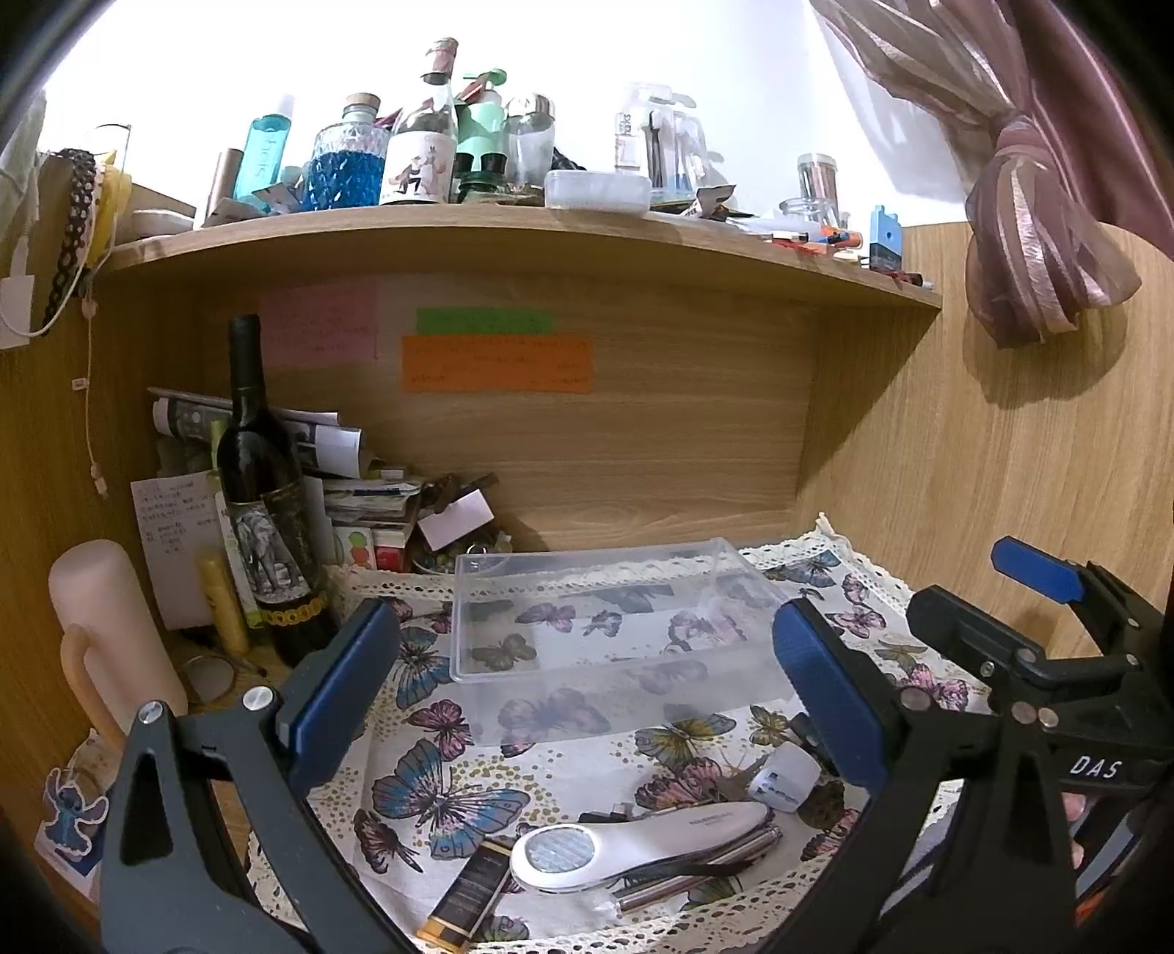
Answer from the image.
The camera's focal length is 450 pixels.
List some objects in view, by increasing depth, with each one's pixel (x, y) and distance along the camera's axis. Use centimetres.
- white handheld device: [560, 857]; 16.1 cm
- clear plastic container: [566, 189]; 22.2 cm
- clear glass bottle: [345, 167]; 22.3 cm
- clear glass bottle: [422, 145]; 23.0 cm
- dark wine bottle: [257, 464]; 26.4 cm
- yellow tube: [216, 584]; 28.4 cm
- clear plastic container: [551, 646]; 37.6 cm
- clear plastic container: [817, 172]; 41.3 cm
- orange sticky note: [445, 363]; 45.5 cm

